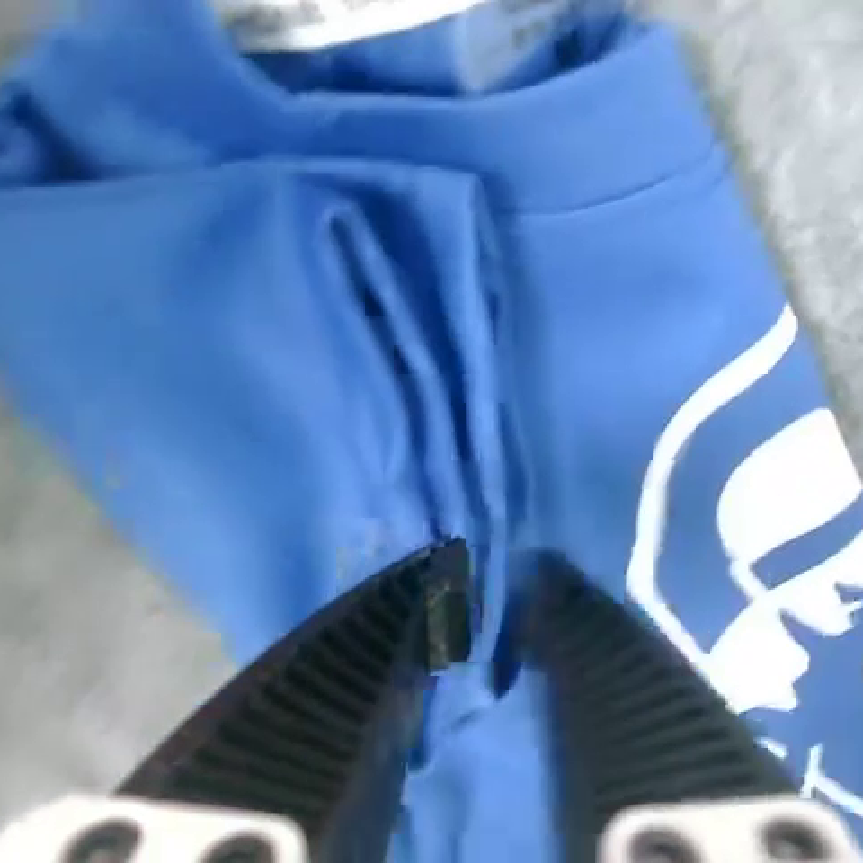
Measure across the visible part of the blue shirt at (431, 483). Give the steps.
Actual size ~ 12.9 cm
Edge pixels: (193, 588), (797, 323)
Size in the image = sqrt((797 - 193)**2 + (588 - 323)**2) = 660 px
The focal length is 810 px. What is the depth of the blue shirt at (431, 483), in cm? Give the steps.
Depth = focal length * actual size / size in the image = 810 * 12.9 / 660 = 15.8 cm
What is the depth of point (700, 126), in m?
0.141
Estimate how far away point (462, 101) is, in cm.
13.5
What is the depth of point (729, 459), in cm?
15.9
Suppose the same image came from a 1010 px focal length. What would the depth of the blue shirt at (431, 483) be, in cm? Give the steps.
Depth = focal length * actual size / size in the image = 1010 * 12.9 / 660 = 19.7 cm
